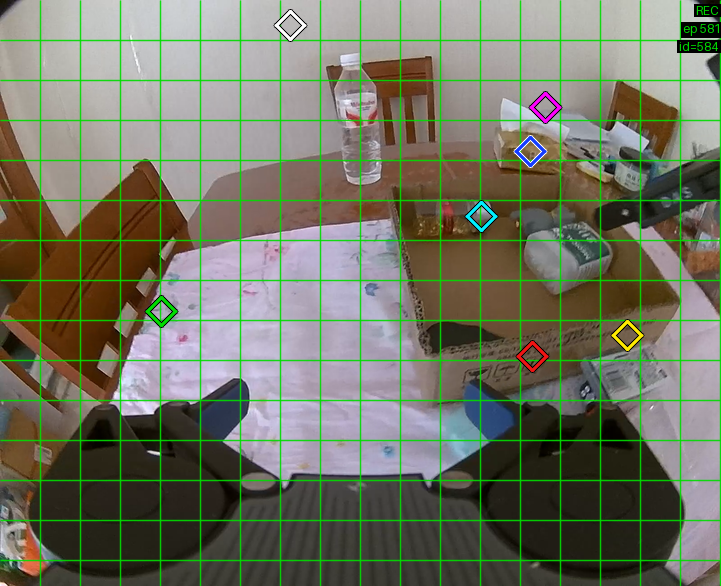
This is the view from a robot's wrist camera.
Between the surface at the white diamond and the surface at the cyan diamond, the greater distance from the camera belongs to the surface at the white diamond.
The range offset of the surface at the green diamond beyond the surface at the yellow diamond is 166 mm.
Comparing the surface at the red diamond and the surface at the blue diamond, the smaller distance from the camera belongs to the surface at the red diamond.
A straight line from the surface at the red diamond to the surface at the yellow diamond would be 98 mm long.
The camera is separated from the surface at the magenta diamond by 1104 mm.
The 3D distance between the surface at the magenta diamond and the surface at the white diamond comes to 1085 mm.
